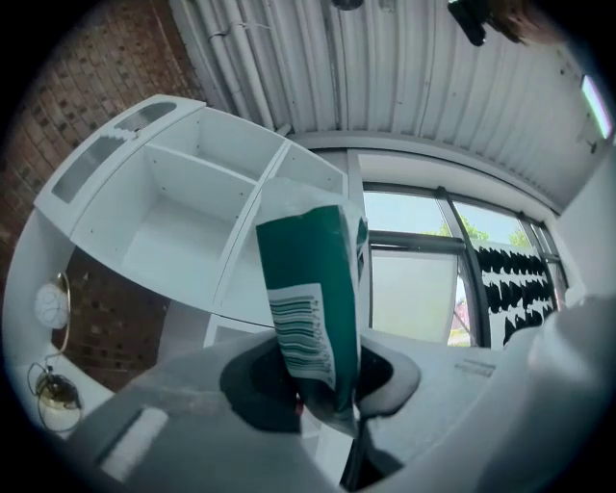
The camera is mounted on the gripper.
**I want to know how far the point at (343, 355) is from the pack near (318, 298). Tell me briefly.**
3.4 centimetres or so.

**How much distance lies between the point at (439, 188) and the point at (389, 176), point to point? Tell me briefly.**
About 56.7 centimetres apart.

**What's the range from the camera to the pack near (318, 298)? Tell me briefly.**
6.0 centimetres or so.

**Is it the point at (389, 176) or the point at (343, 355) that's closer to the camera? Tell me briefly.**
The point at (343, 355) is closer to the camera.

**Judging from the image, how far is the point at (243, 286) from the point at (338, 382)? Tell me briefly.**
That's roughly 46.6 centimetres.

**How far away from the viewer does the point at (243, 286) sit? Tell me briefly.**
It's about 45.5 centimetres away.

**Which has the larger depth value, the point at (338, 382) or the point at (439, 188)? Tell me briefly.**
I'd go with the point at (439, 188).

